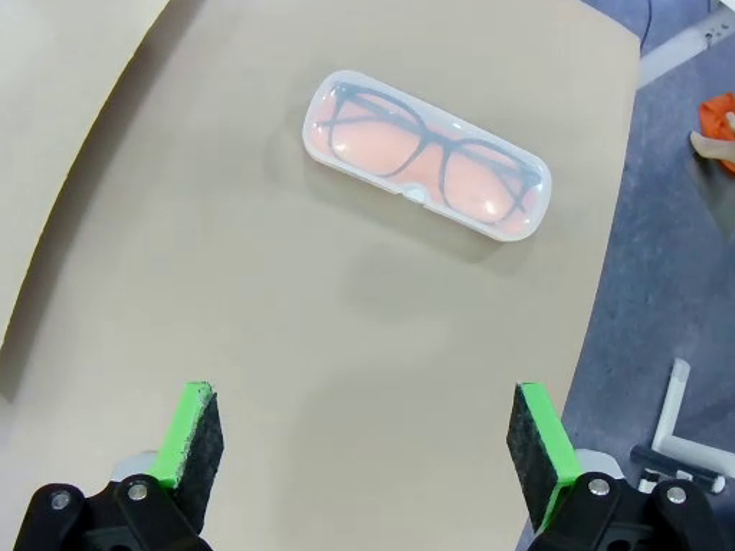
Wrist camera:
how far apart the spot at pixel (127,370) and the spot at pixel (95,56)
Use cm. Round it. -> 19 centimeters
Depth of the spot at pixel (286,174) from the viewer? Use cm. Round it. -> 32 centimeters
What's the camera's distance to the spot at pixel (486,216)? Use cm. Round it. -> 33 centimeters
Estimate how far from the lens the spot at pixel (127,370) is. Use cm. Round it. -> 30 centimeters
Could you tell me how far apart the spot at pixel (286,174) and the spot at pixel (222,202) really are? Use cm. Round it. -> 4 centimeters
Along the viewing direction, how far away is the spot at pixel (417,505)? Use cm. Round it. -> 32 centimeters
